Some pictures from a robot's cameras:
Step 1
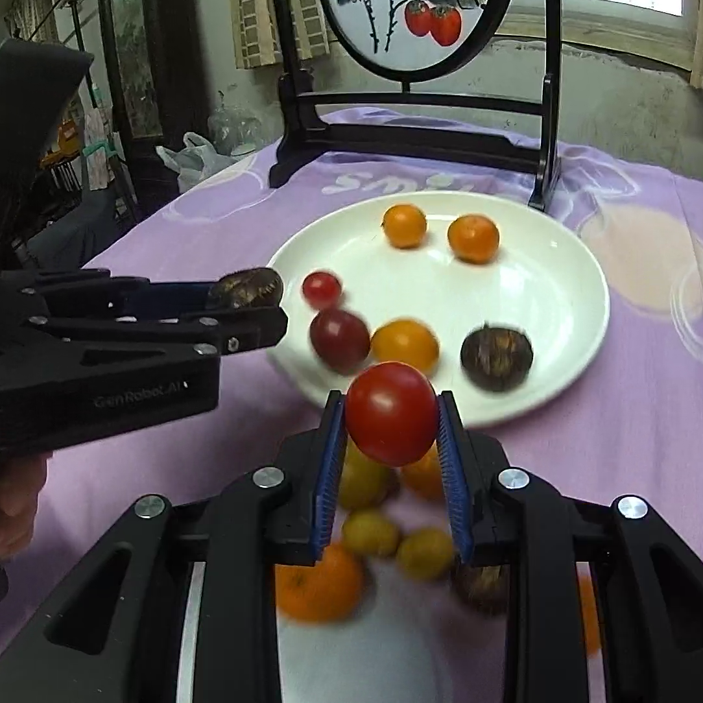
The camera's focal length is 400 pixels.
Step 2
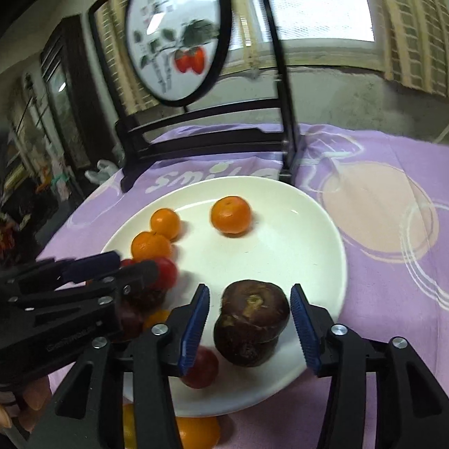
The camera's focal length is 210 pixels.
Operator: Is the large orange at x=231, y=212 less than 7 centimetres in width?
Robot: Yep
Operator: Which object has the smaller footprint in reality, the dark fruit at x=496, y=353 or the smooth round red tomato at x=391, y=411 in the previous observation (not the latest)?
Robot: smooth round red tomato
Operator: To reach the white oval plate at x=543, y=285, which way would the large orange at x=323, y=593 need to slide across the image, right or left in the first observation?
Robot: right
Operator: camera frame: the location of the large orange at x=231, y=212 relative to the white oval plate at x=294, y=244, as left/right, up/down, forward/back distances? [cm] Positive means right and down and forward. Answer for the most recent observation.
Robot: [-6.0, -3.0, 1.0]
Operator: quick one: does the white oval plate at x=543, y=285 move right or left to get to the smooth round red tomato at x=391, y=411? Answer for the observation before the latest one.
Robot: left
